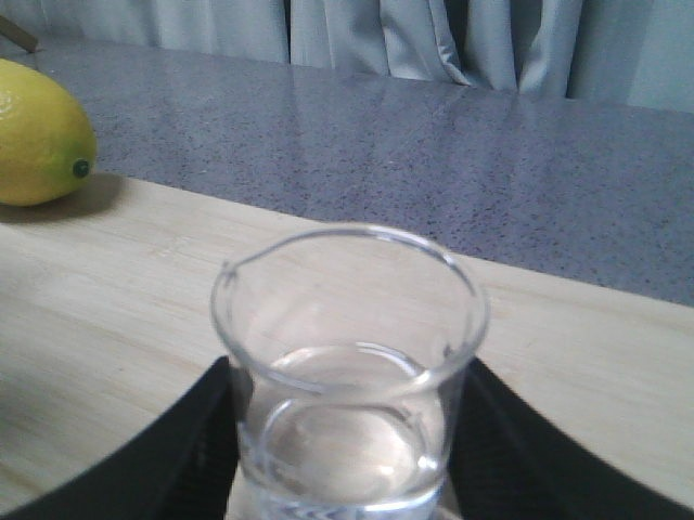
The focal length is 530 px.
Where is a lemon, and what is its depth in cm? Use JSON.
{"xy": [38, 130], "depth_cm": 22.5}
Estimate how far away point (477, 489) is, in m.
0.095
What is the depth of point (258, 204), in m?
0.297
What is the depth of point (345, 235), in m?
0.238
